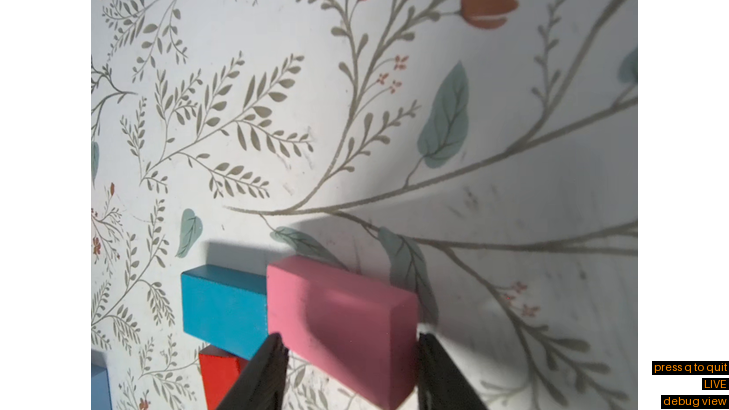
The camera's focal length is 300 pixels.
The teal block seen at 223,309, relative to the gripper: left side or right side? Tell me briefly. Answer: I'd say left.
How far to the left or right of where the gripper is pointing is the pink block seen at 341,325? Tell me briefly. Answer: About 4 millimeters to the left, I think.
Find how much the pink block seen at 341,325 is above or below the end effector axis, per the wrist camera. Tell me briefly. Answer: That's 9 millimeters up, gripper frame.
